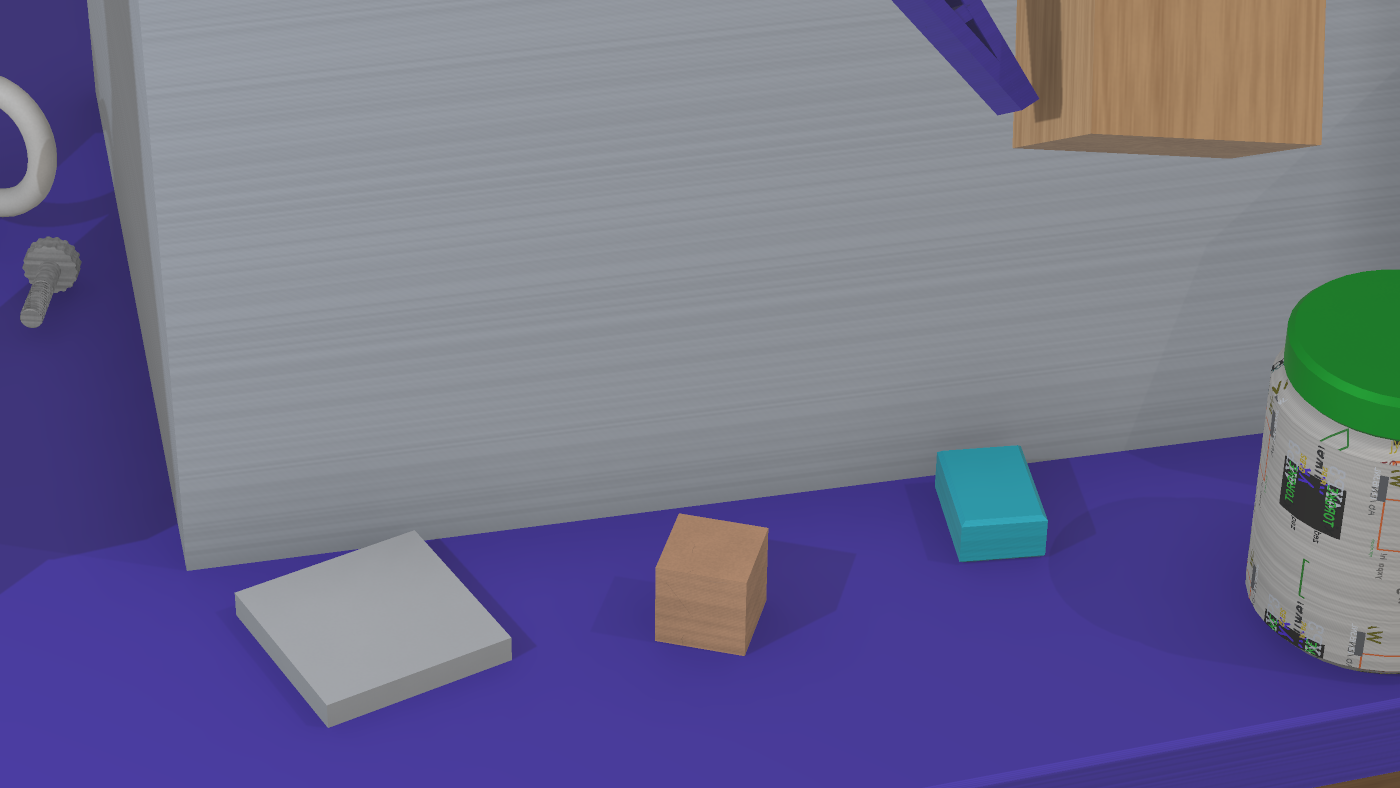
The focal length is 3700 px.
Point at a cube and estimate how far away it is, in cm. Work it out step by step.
Pixel: (711, 584)
Edges: (700, 648), (721, 520)
Apparent span = √((721 - 700)² + (648 - 520)²) = 130 px
True span ≈ 4.0 cm
Distance from the camera = focal length · true span / apparent span = 3700 · 4.0 / 130 = 113.8 cm
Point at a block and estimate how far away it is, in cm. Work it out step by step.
Pixel: (990, 503)
Edges: (942, 507), (1039, 499)
Apparent span = √((1039 - 942)² + (507 - 499)²) = 97 px
True span ≈ 3.1 cm
Distance from the camera = focal length · true span / apparent span = 3700 · 3.1 / 97 = 118.2 cm
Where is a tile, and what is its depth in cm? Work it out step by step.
Pixel: (372, 628)
Edges: (275, 662), (468, 591)
Apparent span = √((468 - 275)² + (662 - 591)²) = 206 px
True span ≈ 6.4 cm
Distance from the camera = focal length · true span / apparent span = 3700 · 6.4 / 206 = 115.0 cm
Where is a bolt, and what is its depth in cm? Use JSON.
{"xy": [47, 275], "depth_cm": 126.7}
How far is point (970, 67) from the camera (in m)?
0.727
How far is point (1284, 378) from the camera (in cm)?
109.9
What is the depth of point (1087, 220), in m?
1.157
